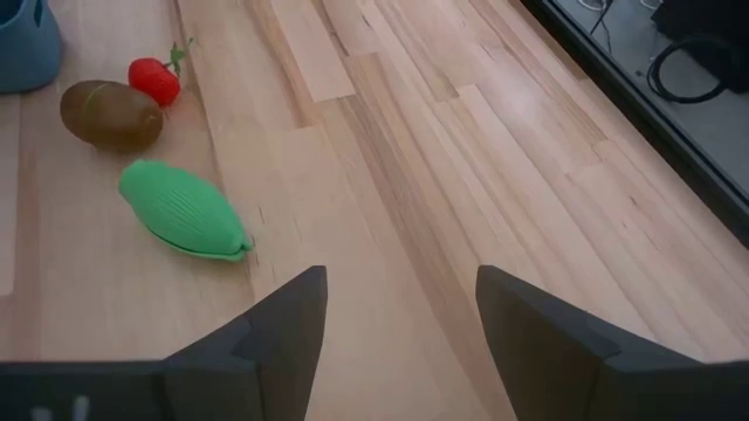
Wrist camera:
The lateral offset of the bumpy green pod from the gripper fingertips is 0.128 meters left.
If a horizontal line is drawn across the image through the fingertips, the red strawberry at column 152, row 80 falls above it.
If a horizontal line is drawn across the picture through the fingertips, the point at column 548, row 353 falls below it.
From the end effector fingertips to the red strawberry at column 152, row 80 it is 0.296 meters.
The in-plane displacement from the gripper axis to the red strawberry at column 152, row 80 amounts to 0.186 meters left and 0.050 meters up.
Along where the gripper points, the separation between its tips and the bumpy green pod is 0.127 meters.
